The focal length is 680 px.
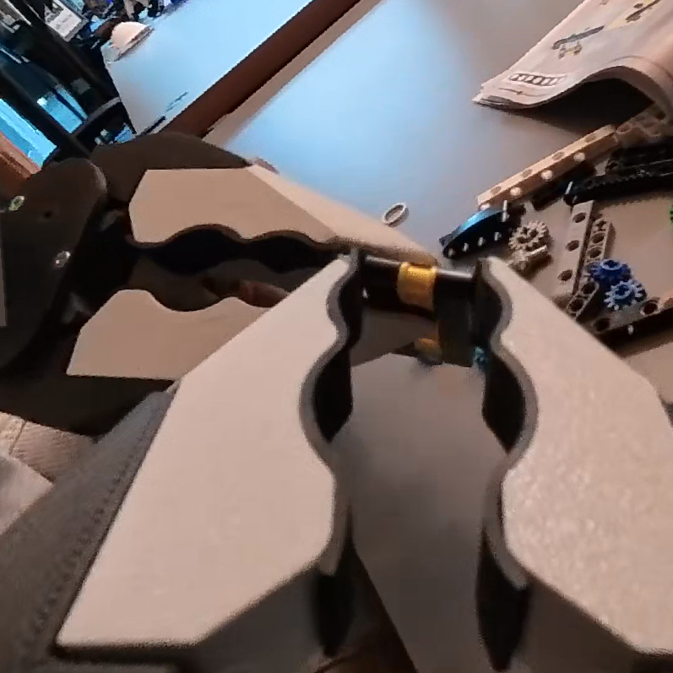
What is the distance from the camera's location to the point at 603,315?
0.750 ft

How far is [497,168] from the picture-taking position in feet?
1.111

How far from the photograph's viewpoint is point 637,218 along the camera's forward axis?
0.818 ft

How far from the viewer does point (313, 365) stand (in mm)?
100

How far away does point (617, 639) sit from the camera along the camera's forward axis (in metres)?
0.062

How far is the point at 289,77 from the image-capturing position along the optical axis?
0.732m

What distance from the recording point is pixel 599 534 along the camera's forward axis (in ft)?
0.235

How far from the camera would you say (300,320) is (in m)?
0.111

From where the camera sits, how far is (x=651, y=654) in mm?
60
